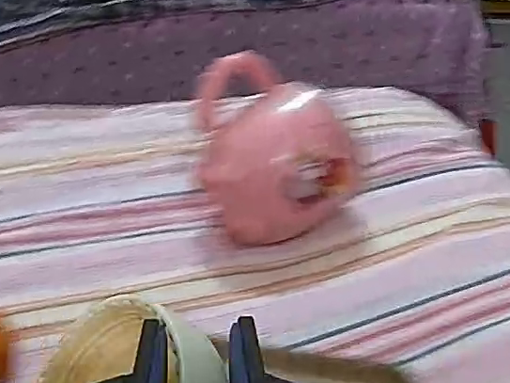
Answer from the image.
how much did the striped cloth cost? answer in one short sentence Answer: i can't tell its price from a photo.
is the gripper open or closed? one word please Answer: open
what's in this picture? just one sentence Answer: a blurry, rounded pink object with a looped handle sits on a striped cloth, with a gripper's dark fingers and a pale, round-rimmed object at the bottom edge.
How wide does the hand have to open to take the thing at column 275, row 167? I need it in mm. Just the number. Answer: 82
